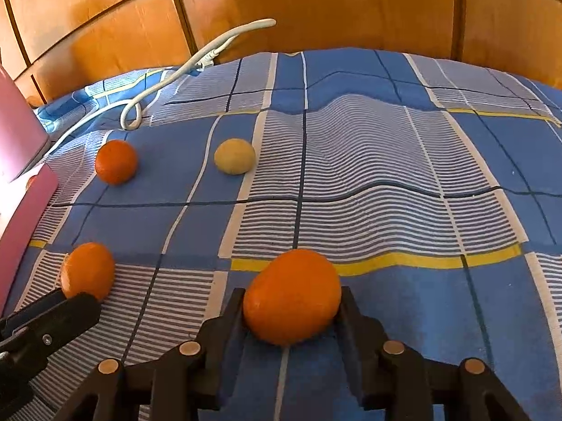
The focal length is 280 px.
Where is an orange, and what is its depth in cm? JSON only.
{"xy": [292, 297], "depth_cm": 9.5}
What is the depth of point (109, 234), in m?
0.171
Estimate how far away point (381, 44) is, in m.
0.321
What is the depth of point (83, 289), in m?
0.120
